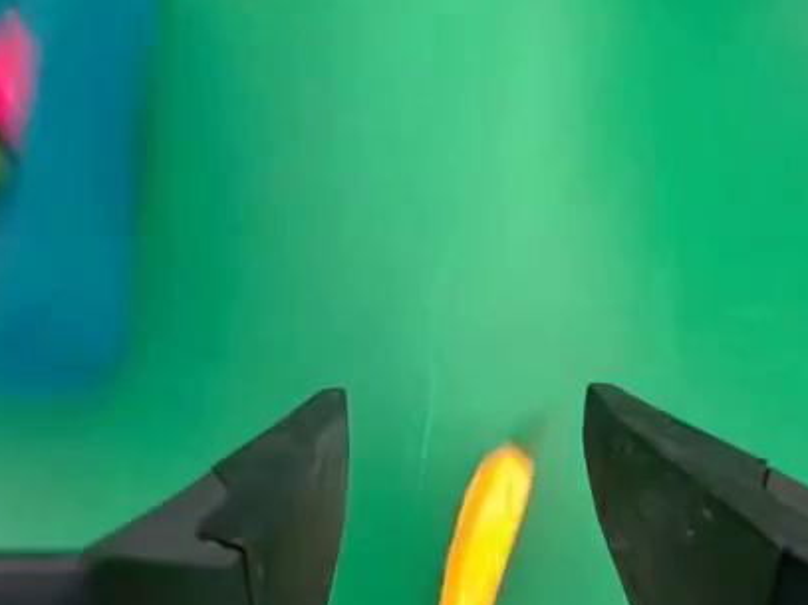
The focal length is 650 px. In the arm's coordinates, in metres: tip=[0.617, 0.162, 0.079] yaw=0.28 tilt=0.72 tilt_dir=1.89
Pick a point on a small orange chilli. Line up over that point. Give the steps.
Small orange chilli: at (485, 544)
Where the gripper would land: (444, 463)
Error right in the image ≈ 0.009 m
Error up in the image ≈ -0.020 m
Image right, in the arm's axes = (cos(yaw), sin(yaw)) = (cos(0.28), sin(0.28)) = (0.961, 0.276)
Image up, in the arm's axes = (-sin(yaw), cos(yaw)) = (-0.276, 0.961)
Move = error right * image right + error up * image up = 0.009 * (0.961, 0.276) + (-0.020) * (-0.276, 0.961) = (0.014, -0.017) m
New position = tip + move = (0.617, 0.162) + (0.014, -0.017) = (0.631, 0.145) m
Distance to move = sqrt(0.014^2 + (-0.017)^2) = 0.022 m
Lined up before moving (within 0.02 m)? 0.022 >= 0.02, so no
